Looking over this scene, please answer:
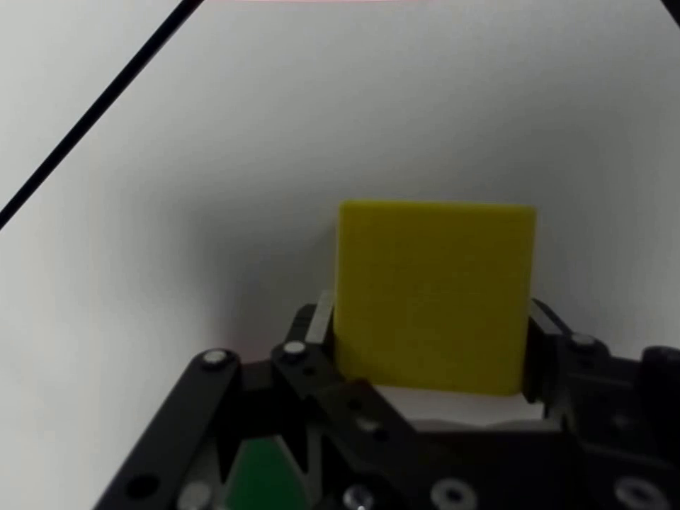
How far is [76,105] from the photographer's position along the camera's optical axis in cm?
24.0

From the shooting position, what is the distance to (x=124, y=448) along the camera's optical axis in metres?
0.299

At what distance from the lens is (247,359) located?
270mm

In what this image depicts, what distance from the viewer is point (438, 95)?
219mm

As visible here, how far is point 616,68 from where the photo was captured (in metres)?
0.208

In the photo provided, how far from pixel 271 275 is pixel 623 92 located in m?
0.180

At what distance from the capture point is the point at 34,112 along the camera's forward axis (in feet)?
0.797

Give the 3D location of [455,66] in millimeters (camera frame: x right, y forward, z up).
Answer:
(50, 215, 83)

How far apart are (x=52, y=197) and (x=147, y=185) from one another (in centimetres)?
5.7

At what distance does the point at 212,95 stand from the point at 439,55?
106 mm

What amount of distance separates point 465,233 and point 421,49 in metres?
0.116

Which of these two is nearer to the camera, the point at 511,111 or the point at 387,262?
the point at 387,262

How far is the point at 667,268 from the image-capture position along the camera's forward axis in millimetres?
230

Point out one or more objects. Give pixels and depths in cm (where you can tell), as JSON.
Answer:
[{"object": "green cube", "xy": [265, 477]}, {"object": "yellow cube", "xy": [434, 298], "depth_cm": 13.8}]

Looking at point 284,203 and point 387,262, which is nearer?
point 387,262

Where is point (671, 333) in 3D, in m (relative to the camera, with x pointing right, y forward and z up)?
(0.158, 0.239, -0.038)

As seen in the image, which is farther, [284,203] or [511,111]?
[284,203]

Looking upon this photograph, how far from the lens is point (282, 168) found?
0.236 meters
